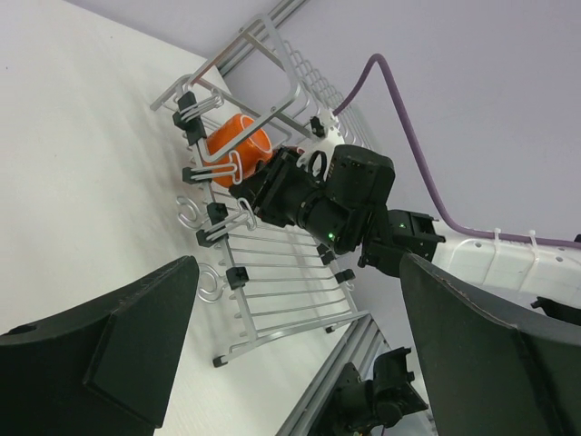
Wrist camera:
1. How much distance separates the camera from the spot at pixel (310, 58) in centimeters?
Approx. 83.3 cm.
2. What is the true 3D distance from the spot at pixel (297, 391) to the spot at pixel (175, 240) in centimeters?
Approx. 28.7 cm.
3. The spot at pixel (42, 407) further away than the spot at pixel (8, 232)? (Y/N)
N.
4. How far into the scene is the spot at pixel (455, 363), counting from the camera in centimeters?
Approx. 9.7 cm.
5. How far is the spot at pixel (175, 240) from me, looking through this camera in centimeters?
Approx. 48.0 cm.
